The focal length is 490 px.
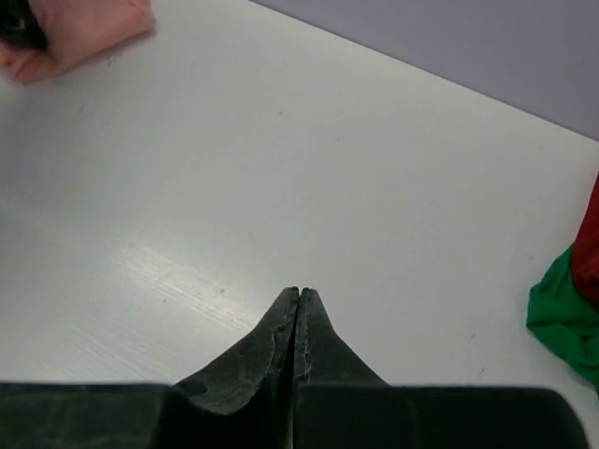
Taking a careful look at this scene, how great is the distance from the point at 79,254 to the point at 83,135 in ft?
0.53

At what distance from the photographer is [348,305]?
20.44 inches

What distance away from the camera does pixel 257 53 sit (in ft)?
2.15

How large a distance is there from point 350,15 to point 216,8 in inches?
7.72

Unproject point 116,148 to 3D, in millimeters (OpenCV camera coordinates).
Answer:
(-225, -93, 608)

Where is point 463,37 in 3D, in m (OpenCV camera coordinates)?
(0.191, -0.217, 0.561)

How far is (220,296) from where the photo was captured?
52.9 cm

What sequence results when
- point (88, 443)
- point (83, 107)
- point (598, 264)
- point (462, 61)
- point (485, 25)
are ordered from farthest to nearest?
point (83, 107), point (462, 61), point (485, 25), point (598, 264), point (88, 443)

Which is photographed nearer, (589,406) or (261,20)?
(589,406)

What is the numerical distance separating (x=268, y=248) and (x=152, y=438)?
0.52 meters

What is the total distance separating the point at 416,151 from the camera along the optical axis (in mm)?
590

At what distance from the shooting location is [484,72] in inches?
23.07

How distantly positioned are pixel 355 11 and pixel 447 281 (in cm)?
35.5

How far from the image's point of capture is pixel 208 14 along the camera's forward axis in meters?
0.69

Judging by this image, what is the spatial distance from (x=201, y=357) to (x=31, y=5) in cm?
51.1

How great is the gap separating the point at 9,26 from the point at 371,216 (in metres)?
0.47

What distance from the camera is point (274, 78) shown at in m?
0.64

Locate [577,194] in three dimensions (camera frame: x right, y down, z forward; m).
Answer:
(0.328, -0.036, 0.559)

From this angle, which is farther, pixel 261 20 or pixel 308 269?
pixel 261 20

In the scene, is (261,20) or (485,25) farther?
(261,20)

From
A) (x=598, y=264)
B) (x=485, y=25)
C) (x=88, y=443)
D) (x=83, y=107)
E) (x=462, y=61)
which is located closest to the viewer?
(x=88, y=443)

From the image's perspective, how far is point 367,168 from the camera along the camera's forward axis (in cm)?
58.3

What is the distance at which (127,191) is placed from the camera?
58.4 cm
